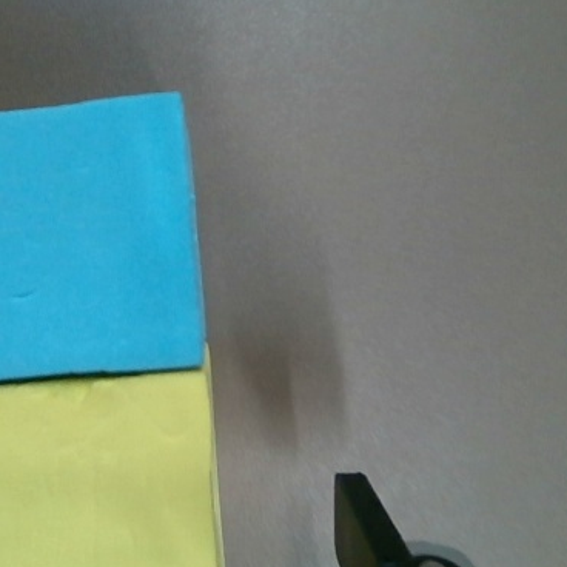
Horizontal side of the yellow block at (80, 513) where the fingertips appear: right
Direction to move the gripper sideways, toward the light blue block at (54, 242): left.
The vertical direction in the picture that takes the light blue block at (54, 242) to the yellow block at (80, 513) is down.
